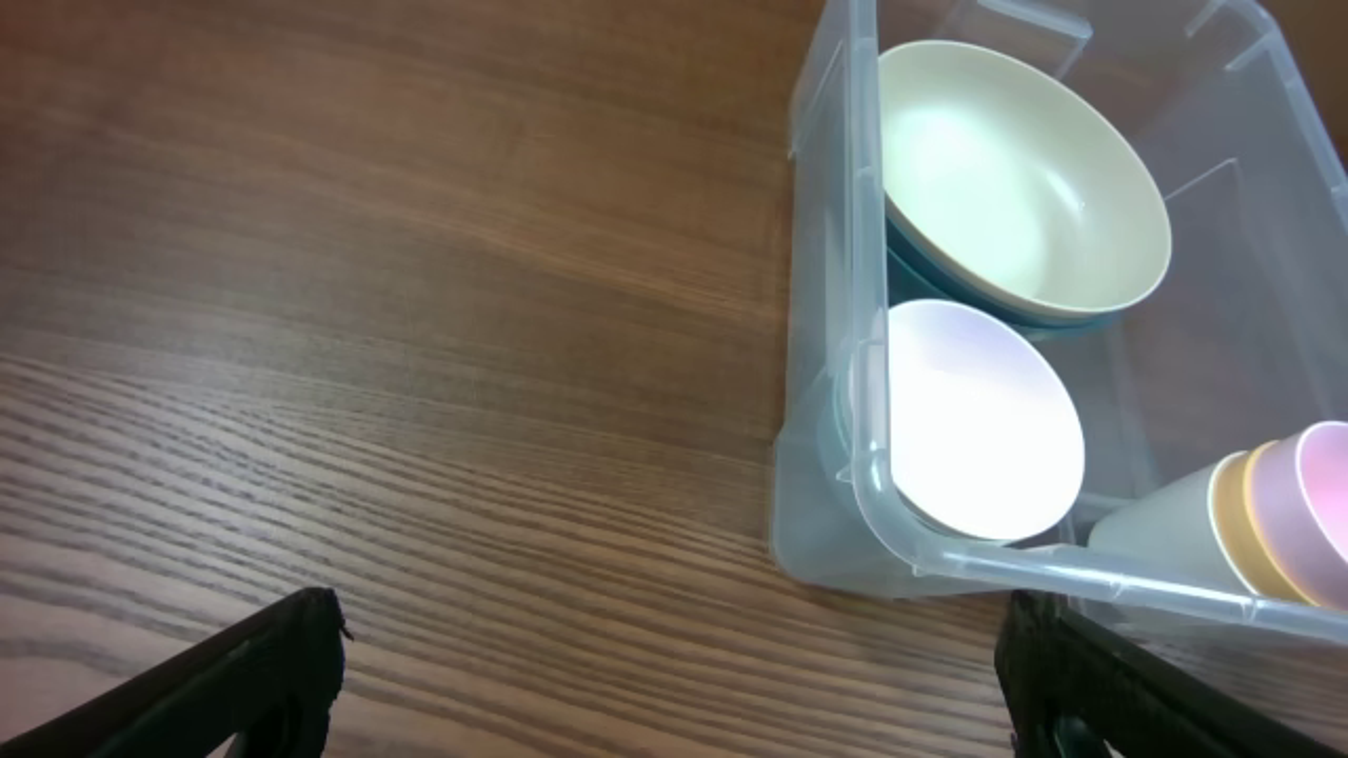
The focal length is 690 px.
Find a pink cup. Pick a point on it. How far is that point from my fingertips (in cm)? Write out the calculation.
Where the fingertips would meet: at (669, 622), depth: about 9.5 cm
Pink cup: at (1302, 464), depth: about 26.8 cm
Forward = object depth - fingertip depth = 26.8 - 9.5 = 17.3 cm
Right of the fingertips: about 24.9 cm
Down from the fingertips: about -0.1 cm
Straight-line distance = sqrt(forward^2 + right^2 + down^2) = sqrt(17.3^2 + 24.9^2 + (-0.1)^2) = 30.3 cm
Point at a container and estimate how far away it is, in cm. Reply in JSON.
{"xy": [1201, 380], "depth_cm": 41.8}
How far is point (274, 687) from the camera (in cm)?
7.9
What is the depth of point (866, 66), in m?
0.31
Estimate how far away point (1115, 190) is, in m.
0.42
